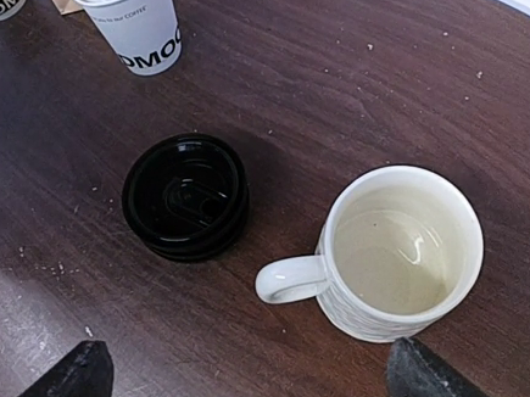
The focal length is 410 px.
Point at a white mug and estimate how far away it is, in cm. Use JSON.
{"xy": [397, 262], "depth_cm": 27.3}
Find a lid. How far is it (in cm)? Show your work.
Pixel: (185, 195)
Edges: (185, 134), (185, 261)
Span in pixels = 261 - 134 = 127 px
Real span ≈ 9.2 cm
Distance from the camera = focal length * real span / span in pixels = 410 * 9.2 / 127 = 29.7 cm
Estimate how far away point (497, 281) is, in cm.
25.8
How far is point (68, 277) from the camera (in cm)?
31.0
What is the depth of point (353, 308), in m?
0.20
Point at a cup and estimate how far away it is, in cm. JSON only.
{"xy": [137, 22], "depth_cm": 33.6}
